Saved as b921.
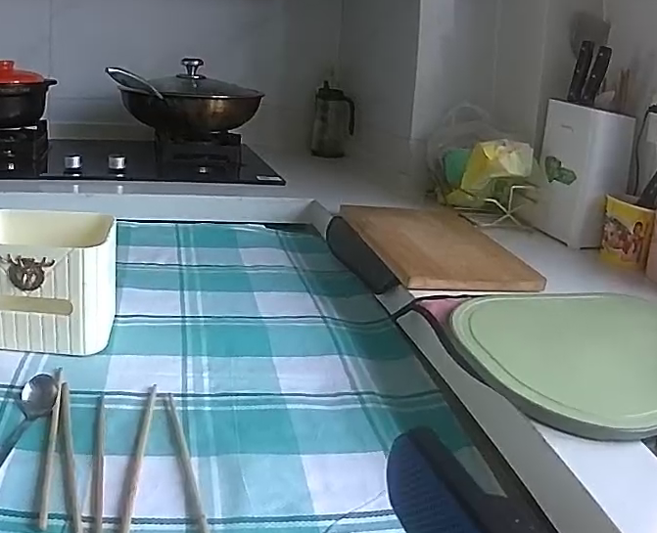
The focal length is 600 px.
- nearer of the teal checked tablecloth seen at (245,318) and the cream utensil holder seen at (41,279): The cream utensil holder.
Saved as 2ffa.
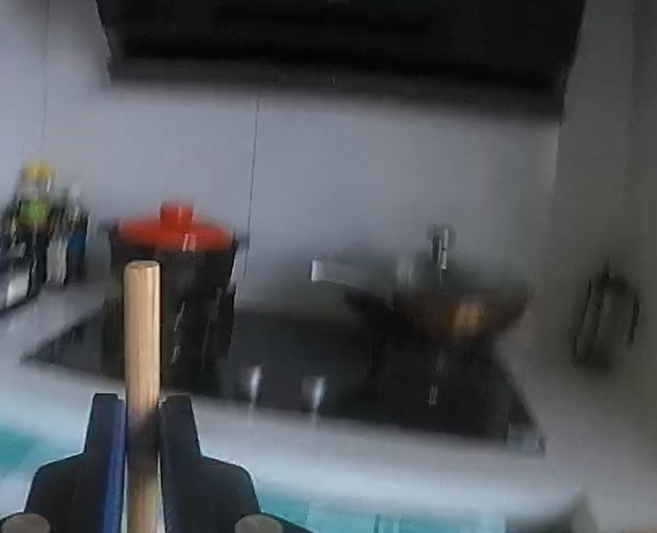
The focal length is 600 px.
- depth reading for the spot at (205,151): 119.9 centimeters.
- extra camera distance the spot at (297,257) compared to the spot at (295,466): 55.0 centimeters.
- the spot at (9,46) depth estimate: 101.2 centimeters.
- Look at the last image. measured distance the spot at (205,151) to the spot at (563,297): 80.9 centimeters.
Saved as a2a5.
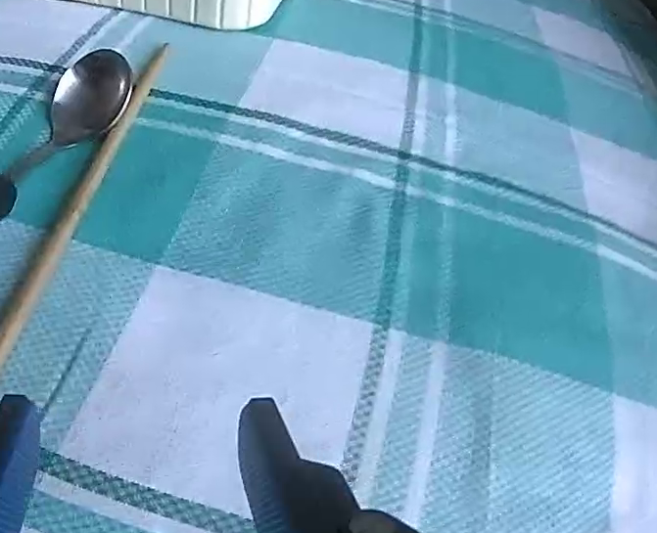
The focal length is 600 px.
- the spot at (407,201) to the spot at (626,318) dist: 11.1 centimeters.
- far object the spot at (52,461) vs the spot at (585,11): The spot at (585,11).
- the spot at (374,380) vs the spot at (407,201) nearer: The spot at (374,380).
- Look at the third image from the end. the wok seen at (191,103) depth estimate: 117.2 centimeters.
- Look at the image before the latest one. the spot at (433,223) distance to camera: 120.0 centimeters.
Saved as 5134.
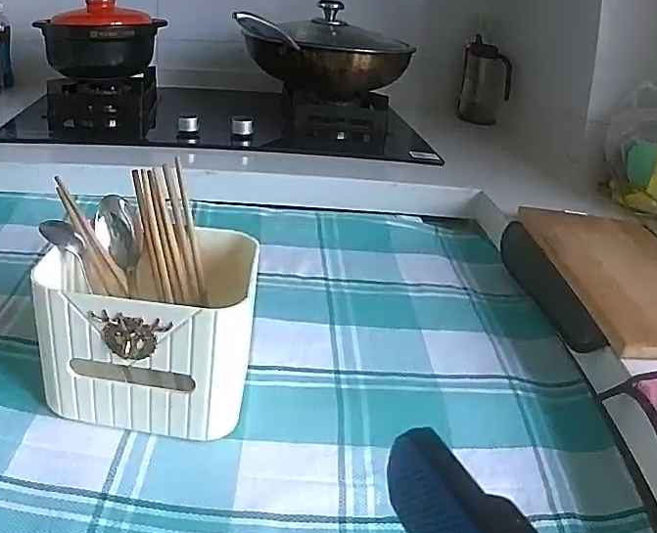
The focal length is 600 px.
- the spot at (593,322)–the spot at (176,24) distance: 109.0 centimeters.
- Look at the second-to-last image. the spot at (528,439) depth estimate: 19.2 centimeters.
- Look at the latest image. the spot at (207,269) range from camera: 50.6 centimeters.
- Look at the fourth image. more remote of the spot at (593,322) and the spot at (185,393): The spot at (593,322).
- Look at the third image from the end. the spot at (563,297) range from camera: 120.3 centimeters.
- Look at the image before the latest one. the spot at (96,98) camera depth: 23.0 centimeters.
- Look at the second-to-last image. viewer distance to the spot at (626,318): 24.0 centimeters.
